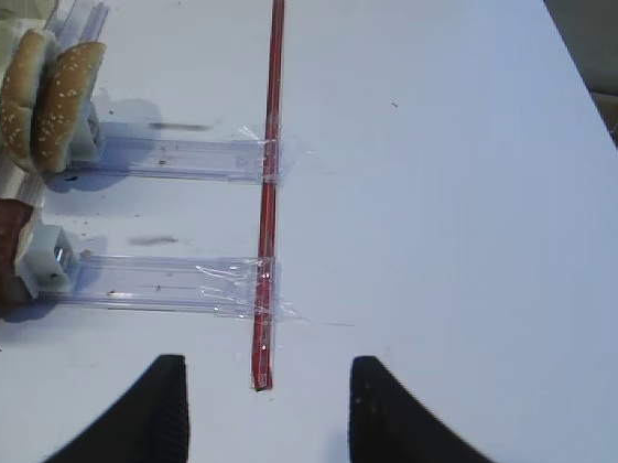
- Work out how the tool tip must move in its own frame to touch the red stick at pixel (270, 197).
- Go 0.003 m right, 0.037 m down and 0.254 m forward.
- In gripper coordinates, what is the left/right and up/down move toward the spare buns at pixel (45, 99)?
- Go 0.133 m left and 0.031 m up.
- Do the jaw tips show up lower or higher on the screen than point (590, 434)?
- In the picture, the jaw tips appear higher than point (590, 434).
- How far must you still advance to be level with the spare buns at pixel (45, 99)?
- Close to 0.234 m.
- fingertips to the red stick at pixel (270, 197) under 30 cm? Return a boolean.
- true
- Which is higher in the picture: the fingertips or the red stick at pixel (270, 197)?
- In the picture, the red stick at pixel (270, 197) appears higher than the fingertips.
